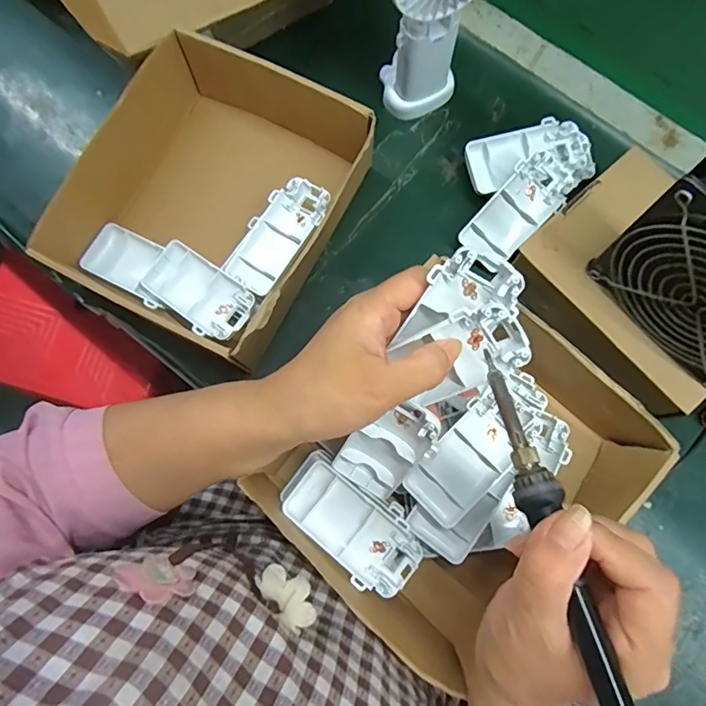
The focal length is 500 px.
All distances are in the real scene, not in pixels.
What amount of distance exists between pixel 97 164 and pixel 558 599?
41.1 centimetres

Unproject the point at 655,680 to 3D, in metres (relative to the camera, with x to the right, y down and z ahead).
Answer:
(0.123, 0.133, 0.205)

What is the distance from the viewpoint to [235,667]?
0.797 feet

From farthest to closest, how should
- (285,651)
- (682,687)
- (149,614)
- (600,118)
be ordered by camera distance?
(600,118) > (682,687) > (285,651) > (149,614)

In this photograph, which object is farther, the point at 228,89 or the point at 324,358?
the point at 228,89

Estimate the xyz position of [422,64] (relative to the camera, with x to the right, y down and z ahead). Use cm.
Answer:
(5.4, -22.4, 39.2)

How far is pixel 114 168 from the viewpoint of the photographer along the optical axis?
399 mm

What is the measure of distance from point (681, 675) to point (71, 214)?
0.561 meters

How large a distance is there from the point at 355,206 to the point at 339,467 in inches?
8.69

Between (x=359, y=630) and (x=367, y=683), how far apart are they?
0.142 ft

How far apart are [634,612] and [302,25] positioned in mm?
523

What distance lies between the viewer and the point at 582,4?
1.601 ft

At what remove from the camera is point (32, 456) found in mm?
317

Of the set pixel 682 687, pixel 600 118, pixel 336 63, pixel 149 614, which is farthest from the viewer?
pixel 336 63

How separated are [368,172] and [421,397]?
0.733 feet

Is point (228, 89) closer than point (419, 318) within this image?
No

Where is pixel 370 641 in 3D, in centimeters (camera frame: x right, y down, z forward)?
(1.1, 18.5, 32.4)

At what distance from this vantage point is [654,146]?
1.432 ft

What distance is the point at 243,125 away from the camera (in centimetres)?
47.9

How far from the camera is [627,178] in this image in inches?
14.82

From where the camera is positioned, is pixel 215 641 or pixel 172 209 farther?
pixel 172 209

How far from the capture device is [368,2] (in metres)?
0.479

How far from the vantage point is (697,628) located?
0.364 metres
